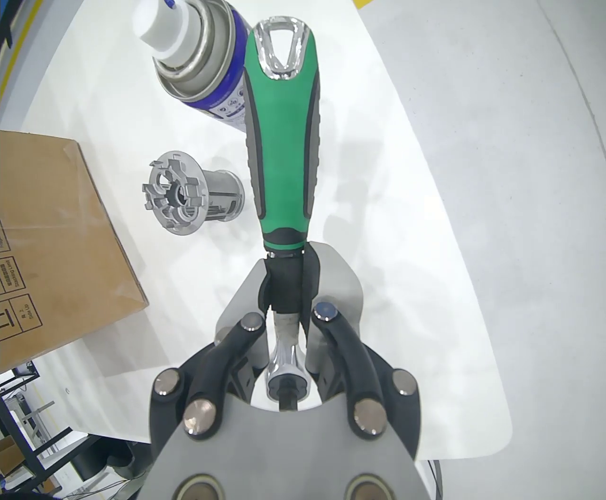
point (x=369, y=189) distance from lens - 16.7 centimetres
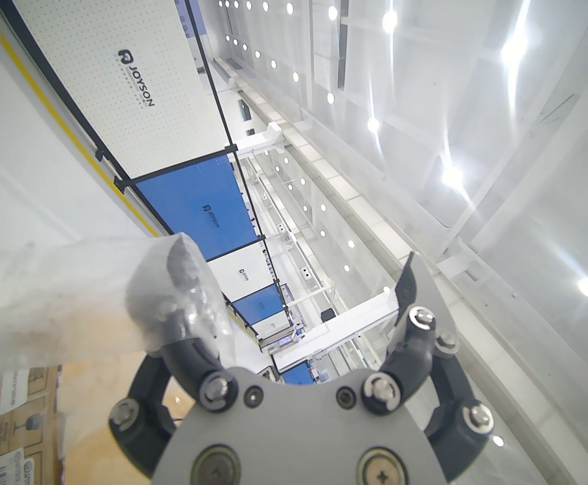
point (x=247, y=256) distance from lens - 348.2 centimetres
